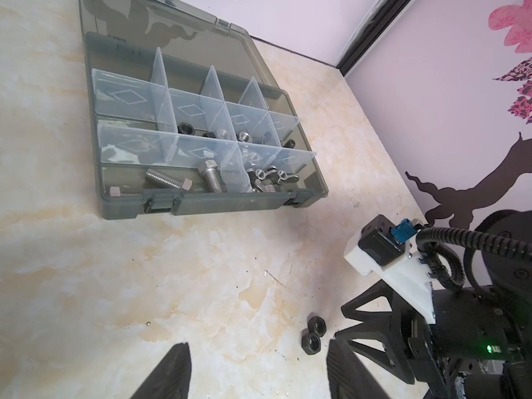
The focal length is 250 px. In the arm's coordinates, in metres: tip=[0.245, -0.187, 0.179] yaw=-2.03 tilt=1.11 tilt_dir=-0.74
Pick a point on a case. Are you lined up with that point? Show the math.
Case: pixel (204, 204)
Where the gripper would land, going straight down: (160, 376)
Gap right in the image ≈ 0.011 m
Gap up in the image ≈ 0.150 m
Image right, in the arm's axes = (cos(yaw), sin(yaw)) = (cos(-2.03), sin(-2.03)) = (-0.443, -0.896)
Image up, in the arm's axes = (-sin(yaw), cos(yaw)) = (0.896, -0.443)
Move = gap right × image right + gap up × image up = 0.011 × (-0.443, -0.896) + 0.150 × (0.896, -0.443) = (0.130, -0.076) m
Goal = tip + move = (0.245, -0.187) + (0.130, -0.076) = (0.375, -0.263) m
Distance to move = √(0.130² + (-0.076)²) = 0.151 m
Lined up (within 0.02 m)? 0.151 ≥ 0.02, so no
